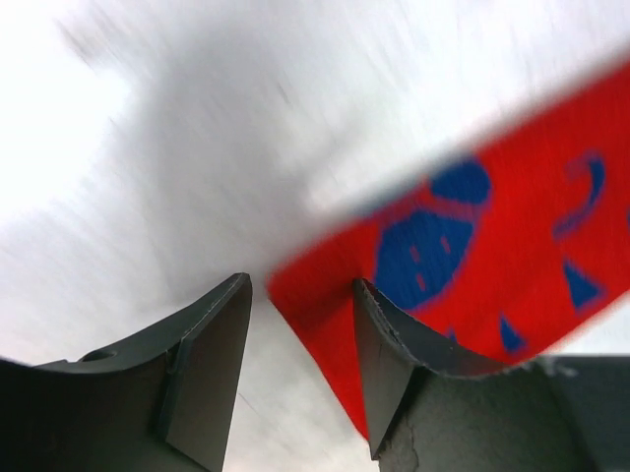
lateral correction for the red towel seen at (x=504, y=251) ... Right.
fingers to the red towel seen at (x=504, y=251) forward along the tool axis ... 2.8 cm.
